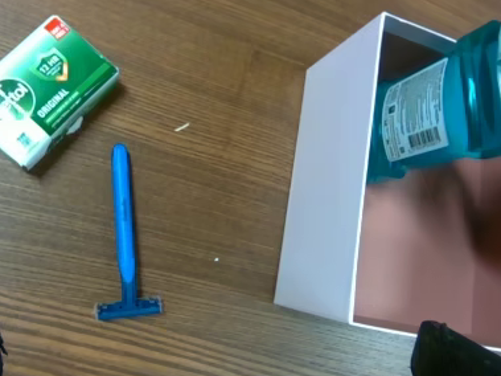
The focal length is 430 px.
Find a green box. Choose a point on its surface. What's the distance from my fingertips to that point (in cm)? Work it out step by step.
Where the fingertips would meet: pixel (204, 342), depth ≈ 9.5 cm
Green box: pixel (37, 90), depth ≈ 26.0 cm
Ahead = object depth − fingertip depth = 26.0 − 9.5 = 16.5 cm
Right of the fingertips ≈ -10.3 cm
Down from the fingertips ≈ -9.4 cm
Total distance = √(ahead² + right² + down²) = √(16.5² + (-10.3)² + (-9.4)²) = 21.6 cm
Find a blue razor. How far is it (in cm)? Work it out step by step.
Pixel: (124, 237)
Edge pixels: (128, 154), (128, 317)
Apparent size = 317 − 154 = 163 px
Real size ≈ 10.9 cm
Depth = focal length × real size ÷ apparent size = 430 × 10.9 ÷ 163 = 28.8 cm
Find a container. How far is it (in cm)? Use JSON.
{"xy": [323, 203], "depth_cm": 27.9}
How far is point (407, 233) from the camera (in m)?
0.358
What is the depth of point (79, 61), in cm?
27.1
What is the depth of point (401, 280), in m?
0.350
